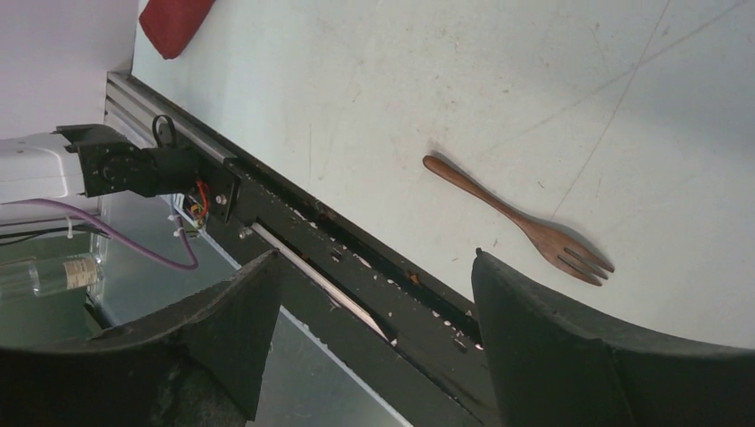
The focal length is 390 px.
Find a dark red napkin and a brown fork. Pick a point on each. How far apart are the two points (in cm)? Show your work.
Dark red napkin: pixel (171, 18), depth ≈ 49.9 cm
Brown fork: pixel (559, 248), depth ≈ 27.6 cm
Difference in the image plane ≈ 49.3 cm
Depth difference = 49.9 − 27.6 = 22.3 cm
Distance = √(difference in the image plane² + depth difference²) = √(49.3² + 22.3²) = 54.1 cm
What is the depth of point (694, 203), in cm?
23.5
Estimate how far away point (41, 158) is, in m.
0.384
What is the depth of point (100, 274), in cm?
80.1
